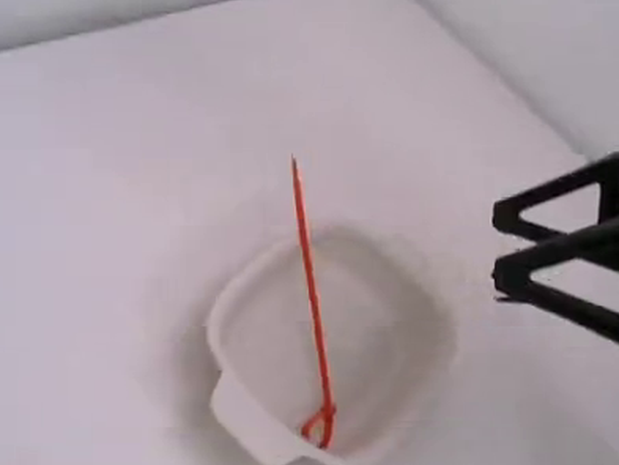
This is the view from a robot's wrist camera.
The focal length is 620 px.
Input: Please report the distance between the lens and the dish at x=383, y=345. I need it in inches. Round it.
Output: Approx. 18 inches
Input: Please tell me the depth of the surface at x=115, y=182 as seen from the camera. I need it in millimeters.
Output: Approx. 454 millimeters
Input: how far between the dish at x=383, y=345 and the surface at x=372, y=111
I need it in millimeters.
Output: Approx. 304 millimeters
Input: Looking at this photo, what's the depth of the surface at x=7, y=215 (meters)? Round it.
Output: Approx. 0.40 meters
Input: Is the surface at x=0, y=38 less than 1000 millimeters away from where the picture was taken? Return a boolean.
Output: True
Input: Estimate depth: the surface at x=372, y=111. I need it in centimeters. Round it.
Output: Approx. 68 centimeters
